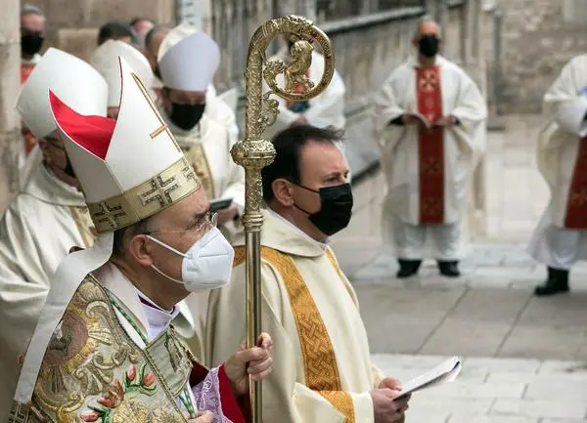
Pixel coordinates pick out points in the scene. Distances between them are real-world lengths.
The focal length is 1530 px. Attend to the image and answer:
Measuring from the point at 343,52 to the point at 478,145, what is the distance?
4.94 meters

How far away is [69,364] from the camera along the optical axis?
10.1 ft

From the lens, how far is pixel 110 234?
3.26 metres

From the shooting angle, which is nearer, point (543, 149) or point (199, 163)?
point (199, 163)

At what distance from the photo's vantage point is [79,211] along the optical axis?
519 cm

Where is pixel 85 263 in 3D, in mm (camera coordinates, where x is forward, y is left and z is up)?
(3184, 432, -108)

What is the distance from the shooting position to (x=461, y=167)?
11.5 m

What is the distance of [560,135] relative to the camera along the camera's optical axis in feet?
33.9

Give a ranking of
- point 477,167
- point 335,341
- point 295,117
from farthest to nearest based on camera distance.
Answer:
1. point 477,167
2. point 295,117
3. point 335,341

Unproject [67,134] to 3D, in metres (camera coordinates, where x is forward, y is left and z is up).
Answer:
(3.24, 0.48, 0.16)

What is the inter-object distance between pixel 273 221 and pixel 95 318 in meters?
1.30

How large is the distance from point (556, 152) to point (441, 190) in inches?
47.8

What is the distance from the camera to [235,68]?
12.2 metres

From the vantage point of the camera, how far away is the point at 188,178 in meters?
3.35

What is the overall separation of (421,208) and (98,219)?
8279 mm

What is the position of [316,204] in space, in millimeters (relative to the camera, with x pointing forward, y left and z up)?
(4336, -65, 19)

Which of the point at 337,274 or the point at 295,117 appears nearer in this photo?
the point at 337,274

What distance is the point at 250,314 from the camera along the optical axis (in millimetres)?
3586

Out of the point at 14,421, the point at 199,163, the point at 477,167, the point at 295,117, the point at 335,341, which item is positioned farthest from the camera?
the point at 477,167

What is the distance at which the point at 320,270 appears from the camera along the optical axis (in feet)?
14.3

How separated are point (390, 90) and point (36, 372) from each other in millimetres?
8349

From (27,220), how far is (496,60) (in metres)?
22.5

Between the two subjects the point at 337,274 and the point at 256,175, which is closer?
the point at 256,175
